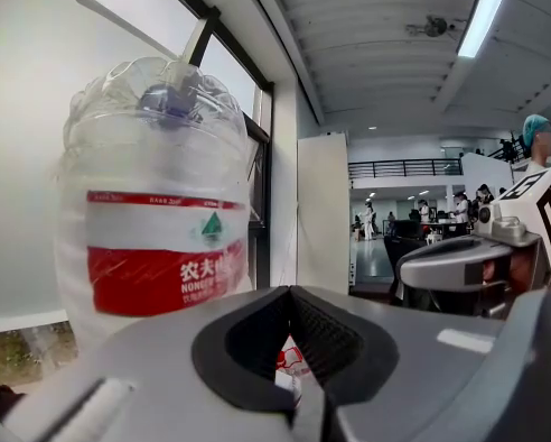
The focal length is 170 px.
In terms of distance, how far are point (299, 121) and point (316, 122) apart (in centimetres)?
107.9

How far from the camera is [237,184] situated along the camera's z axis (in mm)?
194

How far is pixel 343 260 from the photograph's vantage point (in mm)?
1189

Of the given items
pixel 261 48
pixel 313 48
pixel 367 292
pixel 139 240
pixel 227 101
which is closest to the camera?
pixel 139 240

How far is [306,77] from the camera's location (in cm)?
144.5

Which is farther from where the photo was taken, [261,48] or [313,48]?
[313,48]

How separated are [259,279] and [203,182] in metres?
1.477

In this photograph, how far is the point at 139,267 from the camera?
0.360 ft

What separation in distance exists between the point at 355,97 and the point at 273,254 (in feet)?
7.763

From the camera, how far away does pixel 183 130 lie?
0.415 ft

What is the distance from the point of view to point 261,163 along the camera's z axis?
4.707 ft

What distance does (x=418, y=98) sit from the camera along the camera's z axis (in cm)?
154.6

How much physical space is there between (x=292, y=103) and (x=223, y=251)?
5.427 feet

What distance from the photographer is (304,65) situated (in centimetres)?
126.9

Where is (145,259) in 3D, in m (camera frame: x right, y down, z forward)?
(-0.099, 0.031, 0.113)

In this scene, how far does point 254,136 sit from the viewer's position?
4.282 feet

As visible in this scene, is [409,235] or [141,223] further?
[409,235]

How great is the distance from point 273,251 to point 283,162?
0.779 metres

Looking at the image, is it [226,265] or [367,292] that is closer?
[226,265]

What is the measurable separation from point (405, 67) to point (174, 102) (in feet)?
8.154

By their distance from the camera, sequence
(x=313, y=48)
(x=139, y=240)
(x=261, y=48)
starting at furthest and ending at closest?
(x=313, y=48), (x=261, y=48), (x=139, y=240)

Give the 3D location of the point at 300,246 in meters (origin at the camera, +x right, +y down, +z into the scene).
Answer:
(0.201, 0.206, 1.347)

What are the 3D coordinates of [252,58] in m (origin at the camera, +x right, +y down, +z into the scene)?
(-0.241, -1.441, 1.127)
